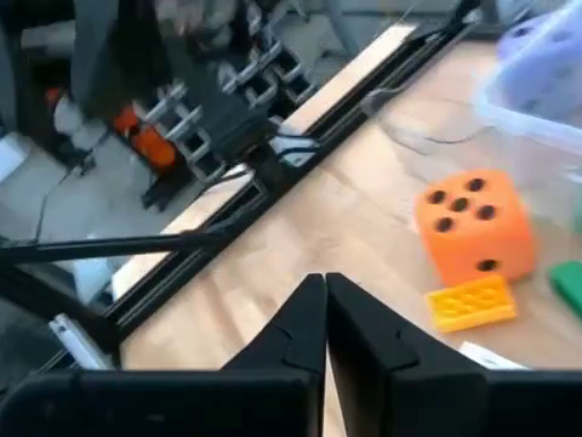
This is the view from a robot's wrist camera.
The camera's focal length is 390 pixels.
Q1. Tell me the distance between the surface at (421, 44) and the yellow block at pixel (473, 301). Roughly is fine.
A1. 478 millimeters.

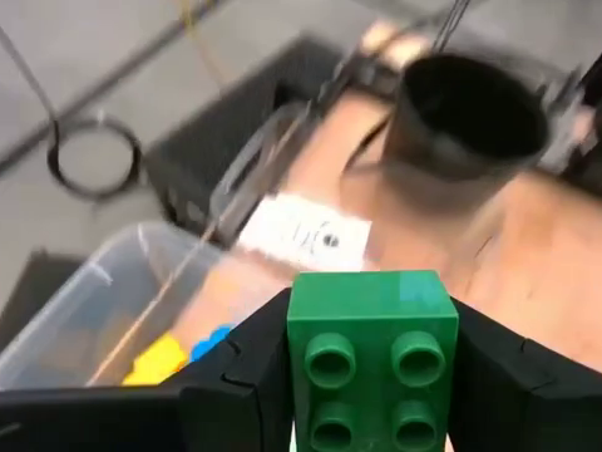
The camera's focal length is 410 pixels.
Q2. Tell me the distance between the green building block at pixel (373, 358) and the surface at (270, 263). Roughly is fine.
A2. 337 millimeters.

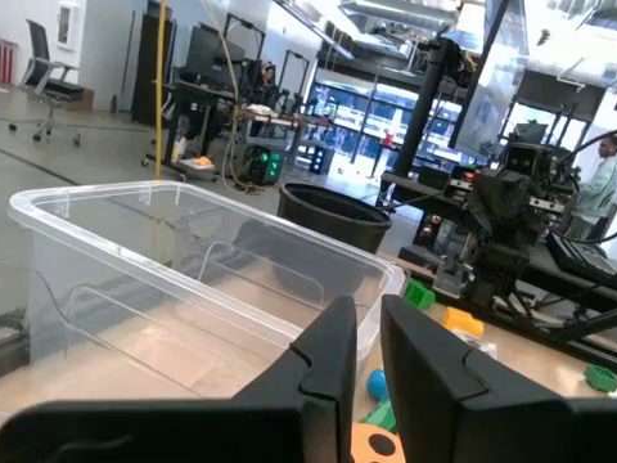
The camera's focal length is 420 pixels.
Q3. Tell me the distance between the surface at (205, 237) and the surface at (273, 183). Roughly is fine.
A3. 4820 millimeters.

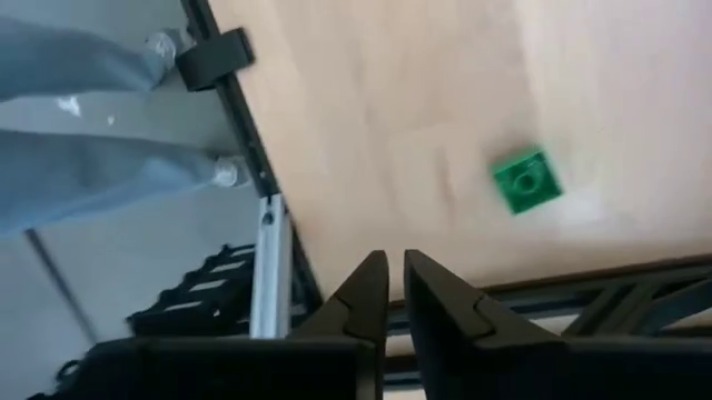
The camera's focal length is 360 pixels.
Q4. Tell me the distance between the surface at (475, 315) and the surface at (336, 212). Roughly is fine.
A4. 206 millimeters.

